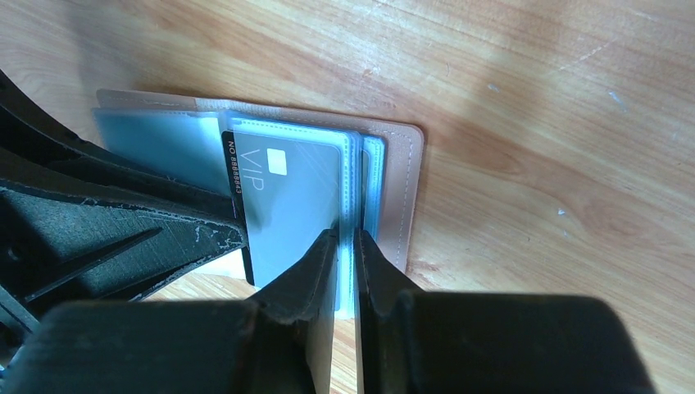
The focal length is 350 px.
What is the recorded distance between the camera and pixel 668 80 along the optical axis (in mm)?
93

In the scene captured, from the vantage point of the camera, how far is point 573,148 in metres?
0.110

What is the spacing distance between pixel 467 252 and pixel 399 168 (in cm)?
4.5

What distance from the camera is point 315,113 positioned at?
0.460 feet

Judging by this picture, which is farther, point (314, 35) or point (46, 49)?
point (46, 49)

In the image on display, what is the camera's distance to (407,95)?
0.402 feet

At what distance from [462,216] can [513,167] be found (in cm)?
2.7

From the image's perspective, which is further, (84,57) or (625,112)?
(84,57)

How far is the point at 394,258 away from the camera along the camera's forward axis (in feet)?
0.520

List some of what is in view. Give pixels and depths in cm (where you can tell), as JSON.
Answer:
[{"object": "black card marked VIP", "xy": [287, 197], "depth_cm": 15.1}, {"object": "sleeve", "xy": [346, 246]}]

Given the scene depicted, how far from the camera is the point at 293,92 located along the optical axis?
14.0 cm

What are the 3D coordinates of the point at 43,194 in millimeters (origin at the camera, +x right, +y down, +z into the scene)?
(-102, 0, 117)

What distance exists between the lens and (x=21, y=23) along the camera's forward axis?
18.4 centimetres

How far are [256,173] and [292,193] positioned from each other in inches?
0.72

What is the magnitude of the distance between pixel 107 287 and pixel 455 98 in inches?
6.18

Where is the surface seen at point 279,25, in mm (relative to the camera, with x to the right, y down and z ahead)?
(-24, -62, 129)

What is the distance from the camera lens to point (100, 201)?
0.422 feet

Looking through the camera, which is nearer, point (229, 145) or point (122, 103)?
point (229, 145)
